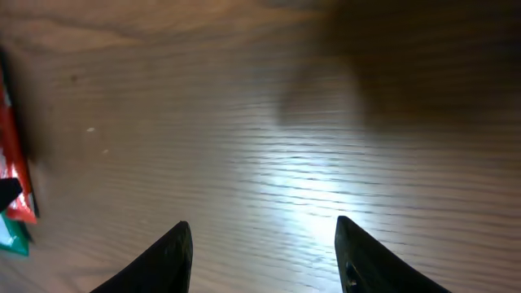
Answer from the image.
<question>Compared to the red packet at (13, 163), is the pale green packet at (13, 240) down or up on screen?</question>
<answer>Down</answer>
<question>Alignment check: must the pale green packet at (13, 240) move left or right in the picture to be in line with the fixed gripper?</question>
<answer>Right</answer>
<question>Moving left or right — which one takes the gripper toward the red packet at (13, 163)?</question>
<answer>Left</answer>
